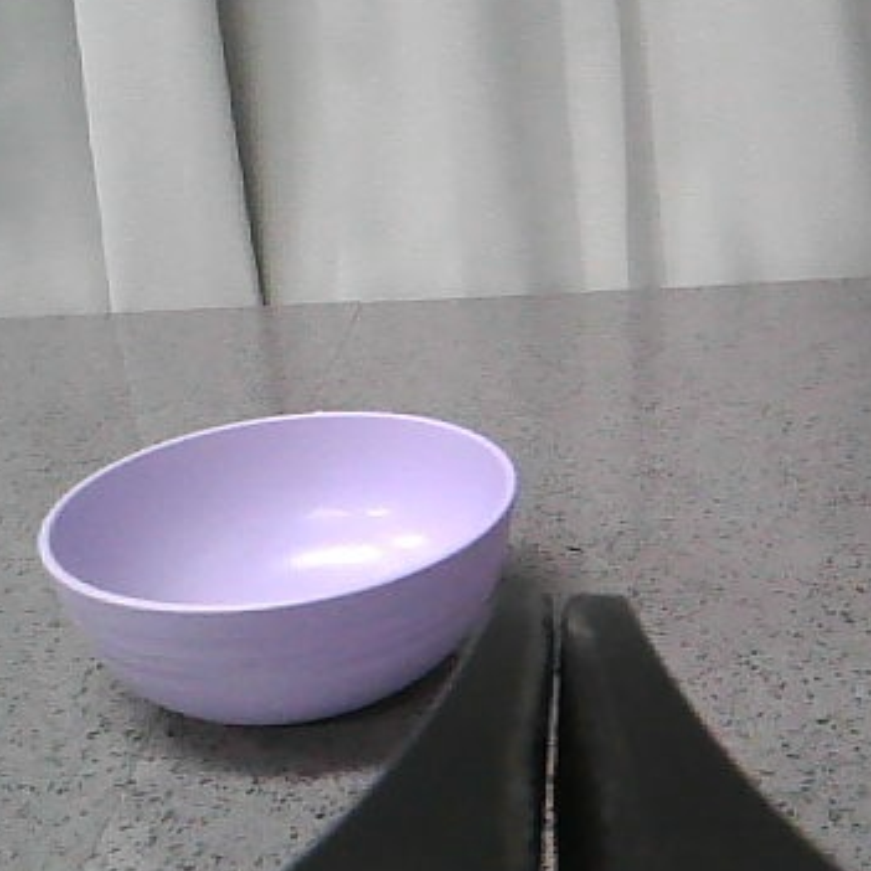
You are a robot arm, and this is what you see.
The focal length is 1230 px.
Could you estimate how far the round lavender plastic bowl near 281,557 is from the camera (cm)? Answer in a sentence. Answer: From the lens, the round lavender plastic bowl near 281,557 is about 40.5 centimetres away.
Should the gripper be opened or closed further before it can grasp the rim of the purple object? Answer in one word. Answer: Opened
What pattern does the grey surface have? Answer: It is covered in small dark speckles.
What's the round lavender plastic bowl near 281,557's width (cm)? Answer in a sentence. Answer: Edge to edge, the round lavender plastic bowl near 281,557 spans 11.5 centimetres.
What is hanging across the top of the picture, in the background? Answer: A pale, whitish-grey curtain is hanging there.
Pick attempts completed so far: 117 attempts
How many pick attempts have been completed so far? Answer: So far, 117 pick attempts have been completed.
